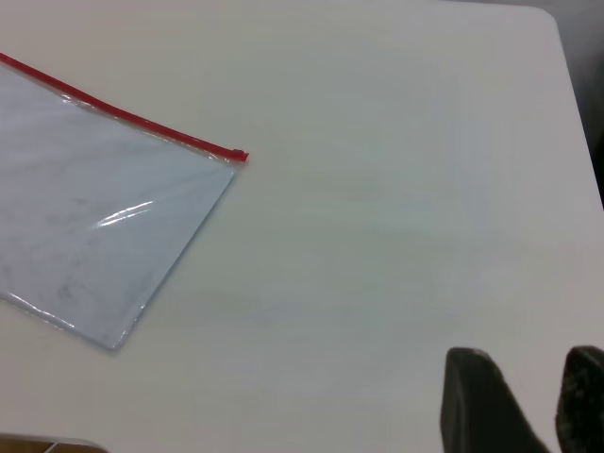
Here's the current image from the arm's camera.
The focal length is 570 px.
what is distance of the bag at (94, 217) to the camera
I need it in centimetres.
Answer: It's 55.1 cm away.
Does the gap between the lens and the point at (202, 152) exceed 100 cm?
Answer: No
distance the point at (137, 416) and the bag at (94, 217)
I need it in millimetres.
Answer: roughly 198 mm
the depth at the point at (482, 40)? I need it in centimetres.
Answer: It's 68.9 cm away.
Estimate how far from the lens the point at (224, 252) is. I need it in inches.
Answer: It's about 21.0 in away.
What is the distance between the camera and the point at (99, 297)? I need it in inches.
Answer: Around 20.0 in.
